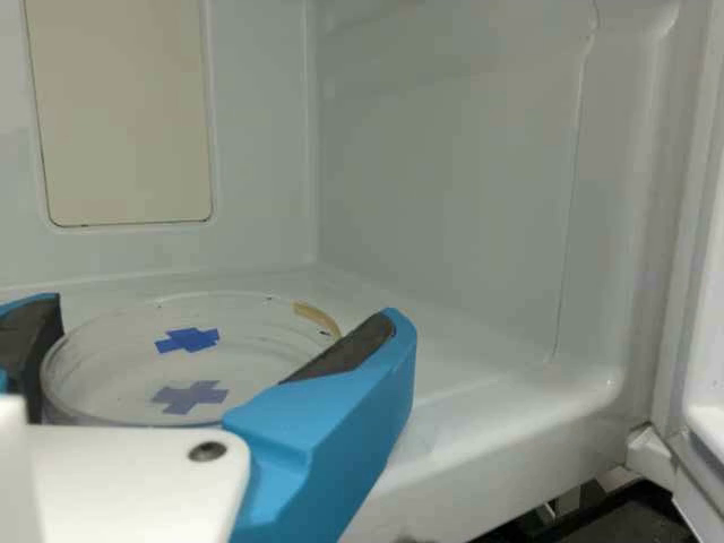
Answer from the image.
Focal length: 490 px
measured depth of the spot at (x=634, y=141) (mm): 174
true distance the spot at (x=200, y=216) to the beige rectangular panel at (x=125, y=125) (mm): 76
the beige rectangular panel at (x=125, y=125) z-depth (mm): 331
the spot at (x=420, y=414) distance to camera (mm): 174
the spot at (x=479, y=130) depth from viewpoint (mm): 238
range to the spot at (x=569, y=174) (mm): 197
distance from the spot at (x=569, y=174) to the spot at (x=479, y=130) (mm): 57
the spot at (x=471, y=421) → the spot at (x=420, y=414) length (mm): 18
